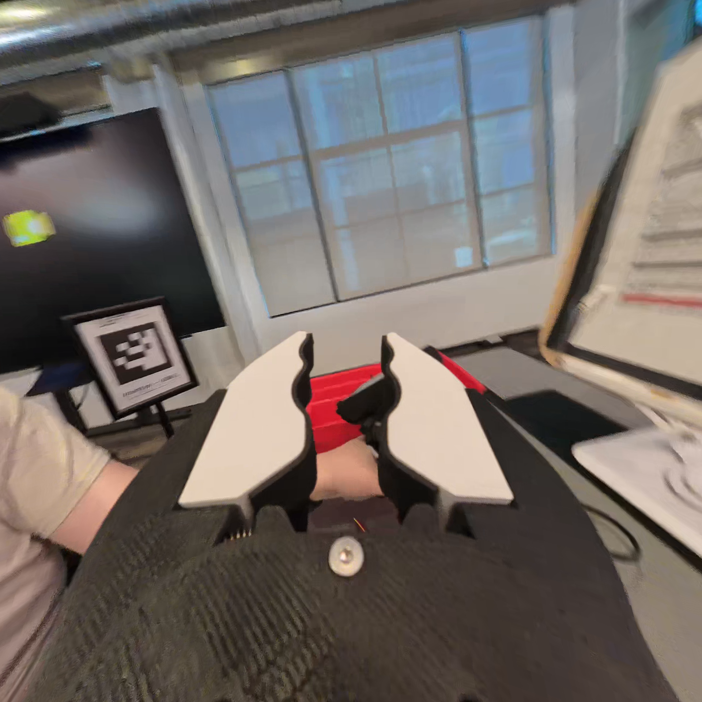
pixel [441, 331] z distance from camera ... 3.094 m
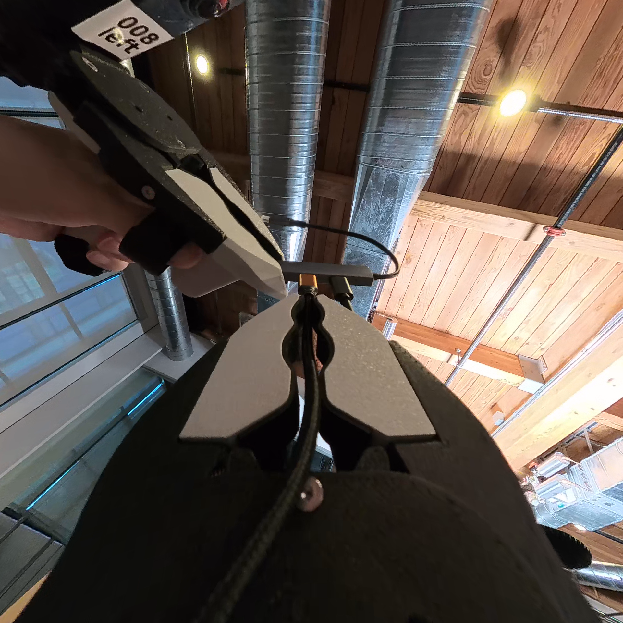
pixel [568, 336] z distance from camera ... 2.201 m
